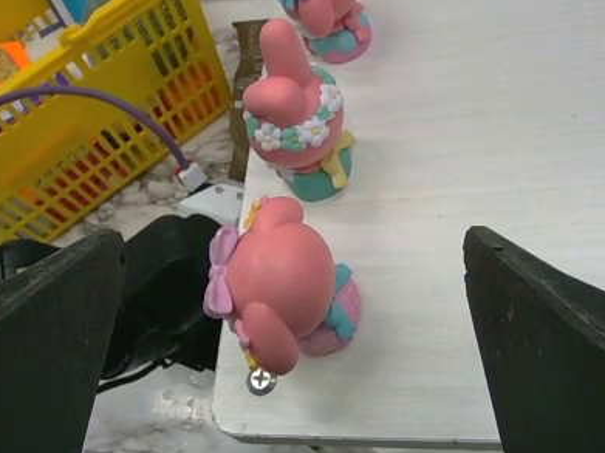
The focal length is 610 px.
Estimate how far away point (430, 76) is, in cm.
29.4
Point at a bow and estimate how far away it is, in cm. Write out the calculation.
Position in the image: (220, 306)
Endpoints: (217, 318), (224, 228)
Size in pixels = sqrt((224 - 217)^2 + (318 - 228)^2) = 90 px
True size: about 2.9 cm
Distance = focal length * true size / size in pixels = 610 * 2.9 / 90 = 19.7 cm
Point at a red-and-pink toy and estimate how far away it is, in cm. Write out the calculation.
Position in the image: (288, 300)
Endpoints: (230, 327), (330, 251)
Size in pixels = sqrt((330 - 230)^2 + (327 - 251)^2) = 126 px
True size: about 4.1 cm
Distance = focal length * true size / size in pixels = 610 * 4.1 / 126 = 19.8 cm
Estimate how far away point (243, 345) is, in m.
0.190
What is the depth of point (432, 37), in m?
0.308
